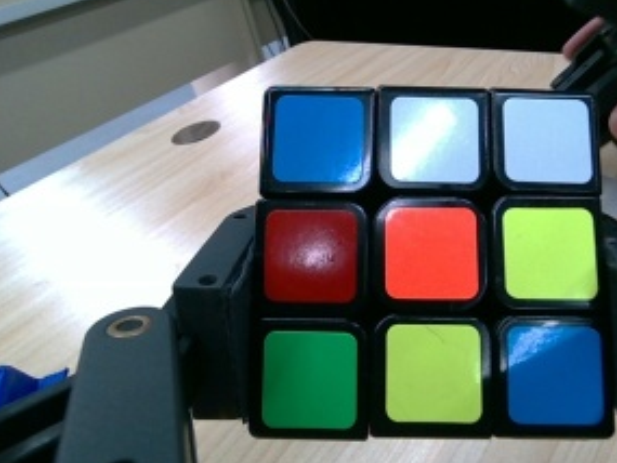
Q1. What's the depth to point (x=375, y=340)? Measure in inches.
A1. About 3.1in

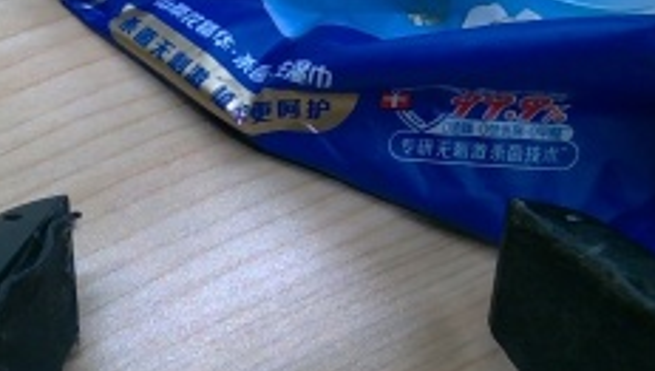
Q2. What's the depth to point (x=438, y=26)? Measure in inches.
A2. About 5.2in

